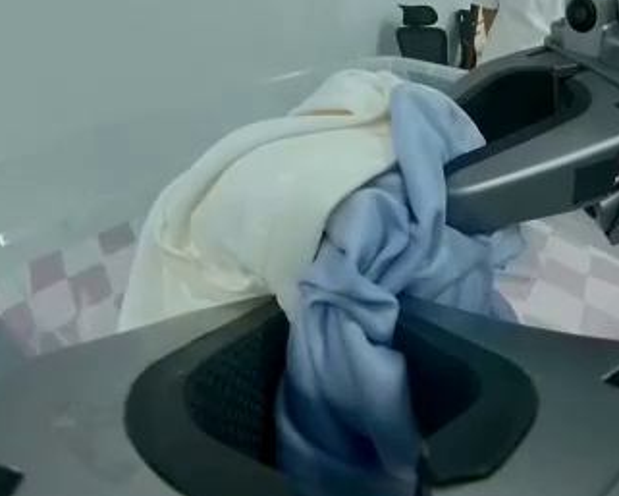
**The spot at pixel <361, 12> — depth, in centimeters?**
About 141.0 cm.

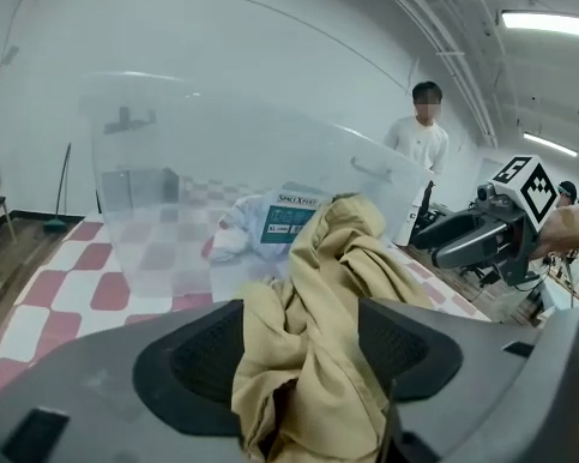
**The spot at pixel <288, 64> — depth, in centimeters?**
About 118.4 cm.

